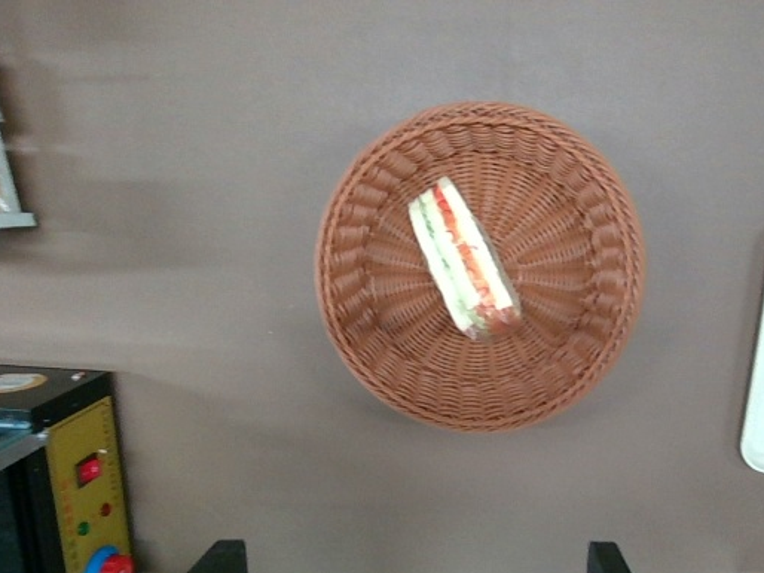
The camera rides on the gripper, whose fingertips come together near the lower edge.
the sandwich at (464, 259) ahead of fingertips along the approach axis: 32.3 cm
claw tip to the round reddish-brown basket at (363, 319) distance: 41.5 cm
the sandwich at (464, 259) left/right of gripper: Right
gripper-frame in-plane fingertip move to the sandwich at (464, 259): 1.4 cm right, 8.5 cm up
